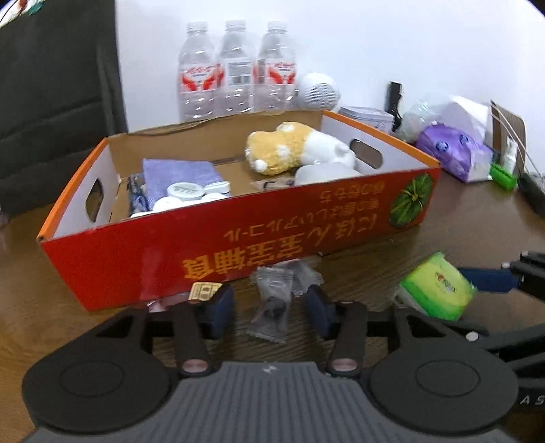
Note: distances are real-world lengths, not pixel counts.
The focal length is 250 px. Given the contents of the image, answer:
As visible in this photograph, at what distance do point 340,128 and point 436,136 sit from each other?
22.2cm

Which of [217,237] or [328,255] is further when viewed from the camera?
[328,255]

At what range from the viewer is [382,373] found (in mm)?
52

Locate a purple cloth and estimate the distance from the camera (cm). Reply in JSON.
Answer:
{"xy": [177, 173], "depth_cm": 29.3}

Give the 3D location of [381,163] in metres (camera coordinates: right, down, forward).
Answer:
(0.134, -0.079, 0.283)

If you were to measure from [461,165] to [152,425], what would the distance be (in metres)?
0.495

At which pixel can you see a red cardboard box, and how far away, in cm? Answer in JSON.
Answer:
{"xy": [239, 259], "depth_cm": 17.0}

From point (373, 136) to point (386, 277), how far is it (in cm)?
18.6

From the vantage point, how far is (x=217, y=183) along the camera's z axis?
275 millimetres

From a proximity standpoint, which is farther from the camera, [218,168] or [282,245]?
[218,168]

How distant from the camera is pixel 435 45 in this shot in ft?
1.455

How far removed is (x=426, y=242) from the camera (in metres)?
0.223

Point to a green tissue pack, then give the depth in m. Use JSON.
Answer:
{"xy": [438, 289], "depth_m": 0.142}

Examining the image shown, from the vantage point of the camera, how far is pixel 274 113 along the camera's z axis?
0.347 m

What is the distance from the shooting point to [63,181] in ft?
0.915

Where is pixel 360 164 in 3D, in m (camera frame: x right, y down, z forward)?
(0.119, -0.086, 0.319)

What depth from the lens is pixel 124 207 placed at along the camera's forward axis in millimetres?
263

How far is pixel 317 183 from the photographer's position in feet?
0.511

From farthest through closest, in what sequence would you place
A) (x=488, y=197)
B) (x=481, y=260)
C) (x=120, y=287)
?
(x=488, y=197)
(x=481, y=260)
(x=120, y=287)

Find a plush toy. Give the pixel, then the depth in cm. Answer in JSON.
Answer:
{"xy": [290, 150], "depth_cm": 30.4}

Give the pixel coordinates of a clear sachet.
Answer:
(272, 300)

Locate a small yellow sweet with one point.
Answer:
(204, 292)

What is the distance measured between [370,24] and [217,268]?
0.576 m
